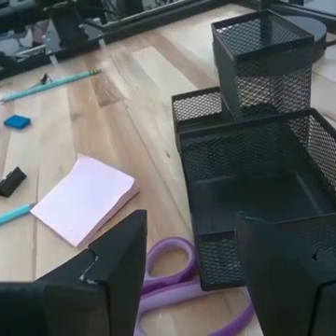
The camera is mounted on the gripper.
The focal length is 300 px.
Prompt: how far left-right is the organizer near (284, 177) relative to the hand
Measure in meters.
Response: right: 0.088 meters

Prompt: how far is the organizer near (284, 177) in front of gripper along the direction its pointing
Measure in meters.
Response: 0.131 meters

